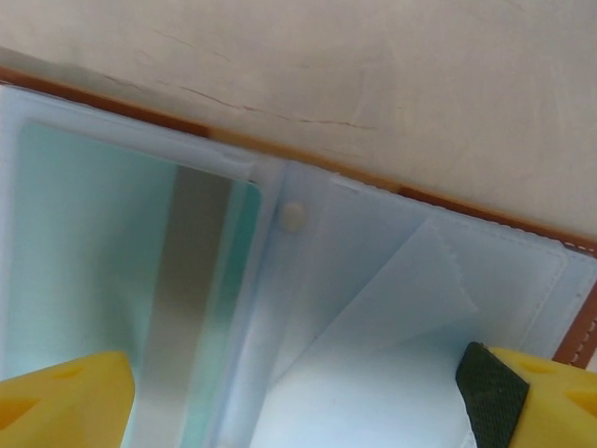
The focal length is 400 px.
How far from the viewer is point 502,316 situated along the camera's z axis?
0.299 feet

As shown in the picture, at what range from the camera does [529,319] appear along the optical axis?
0.093m

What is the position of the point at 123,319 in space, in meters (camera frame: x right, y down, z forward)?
(-0.042, 0.023, 0.096)

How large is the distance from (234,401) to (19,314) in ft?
0.187

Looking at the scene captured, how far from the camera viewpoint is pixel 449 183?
0.092 m

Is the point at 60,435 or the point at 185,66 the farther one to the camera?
the point at 185,66

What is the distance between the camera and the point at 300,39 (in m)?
0.085

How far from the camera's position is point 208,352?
0.317ft

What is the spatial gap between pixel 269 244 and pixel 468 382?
5.5 centimetres

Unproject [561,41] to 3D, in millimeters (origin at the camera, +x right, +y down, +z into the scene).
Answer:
(54, -38, 82)

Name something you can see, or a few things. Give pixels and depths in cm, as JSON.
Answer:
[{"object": "teal credit card", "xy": [94, 260], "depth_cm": 9.2}]

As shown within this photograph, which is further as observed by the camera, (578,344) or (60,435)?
(578,344)

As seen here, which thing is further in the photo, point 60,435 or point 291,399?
point 291,399

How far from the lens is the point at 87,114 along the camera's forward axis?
0.088 m

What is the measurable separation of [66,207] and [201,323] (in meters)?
0.040

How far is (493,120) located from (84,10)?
92mm

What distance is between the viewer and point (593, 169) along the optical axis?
0.089 metres

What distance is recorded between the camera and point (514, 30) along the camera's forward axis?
3.23 inches
